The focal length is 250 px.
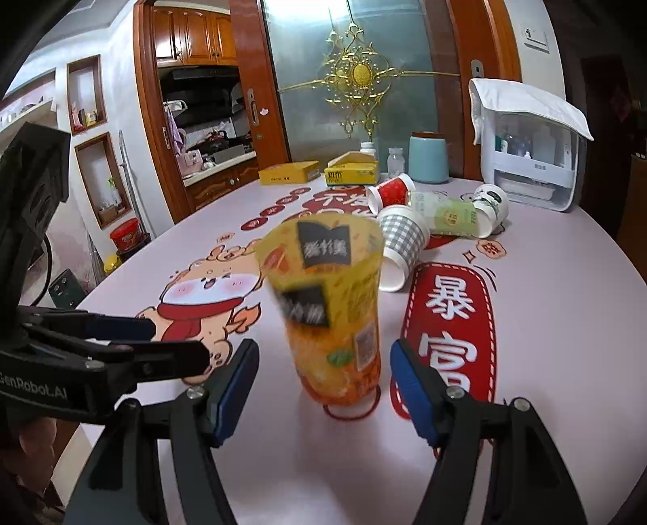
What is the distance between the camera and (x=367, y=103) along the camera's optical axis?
0.610 metres

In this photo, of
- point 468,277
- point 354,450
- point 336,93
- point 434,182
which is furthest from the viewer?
point 336,93

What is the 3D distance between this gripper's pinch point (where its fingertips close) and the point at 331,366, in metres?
0.013

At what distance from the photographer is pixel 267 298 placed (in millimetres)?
288

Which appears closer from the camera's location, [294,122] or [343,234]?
[343,234]

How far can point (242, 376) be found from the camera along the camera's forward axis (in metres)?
0.093

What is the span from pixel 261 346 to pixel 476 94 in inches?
28.15

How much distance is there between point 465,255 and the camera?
0.991 feet

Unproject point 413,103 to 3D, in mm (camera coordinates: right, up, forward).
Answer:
(266, 521, 566)

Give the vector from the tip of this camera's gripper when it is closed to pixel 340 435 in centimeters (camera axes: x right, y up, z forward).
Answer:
(1.1, -7.6, 2.2)

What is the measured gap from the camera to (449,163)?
0.630m

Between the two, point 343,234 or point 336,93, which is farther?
point 336,93

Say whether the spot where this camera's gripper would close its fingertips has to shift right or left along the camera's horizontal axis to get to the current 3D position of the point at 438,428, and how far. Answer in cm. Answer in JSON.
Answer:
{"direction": "right", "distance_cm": 3.7}

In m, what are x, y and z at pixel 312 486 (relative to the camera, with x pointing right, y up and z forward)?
(-0.008, -0.139, 0.121)

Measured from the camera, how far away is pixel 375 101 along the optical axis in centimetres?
59.6

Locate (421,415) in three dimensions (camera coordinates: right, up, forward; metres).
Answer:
(0.036, -0.050, 0.076)

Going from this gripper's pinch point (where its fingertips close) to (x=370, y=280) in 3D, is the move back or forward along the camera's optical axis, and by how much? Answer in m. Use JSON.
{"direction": "back", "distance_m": 0.023}

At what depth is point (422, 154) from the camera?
1.741 ft

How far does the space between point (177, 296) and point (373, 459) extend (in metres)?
0.326

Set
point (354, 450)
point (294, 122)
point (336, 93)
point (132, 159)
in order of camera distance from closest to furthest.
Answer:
point (354, 450), point (336, 93), point (294, 122), point (132, 159)

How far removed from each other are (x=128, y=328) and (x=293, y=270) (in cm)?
13.4

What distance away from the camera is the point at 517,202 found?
43.7cm

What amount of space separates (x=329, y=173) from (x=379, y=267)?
56.0cm

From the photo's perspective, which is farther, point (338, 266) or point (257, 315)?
point (257, 315)

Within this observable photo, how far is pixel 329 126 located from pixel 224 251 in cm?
58.5

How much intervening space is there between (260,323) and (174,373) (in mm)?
165

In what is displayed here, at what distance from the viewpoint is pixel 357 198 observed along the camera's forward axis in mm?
522
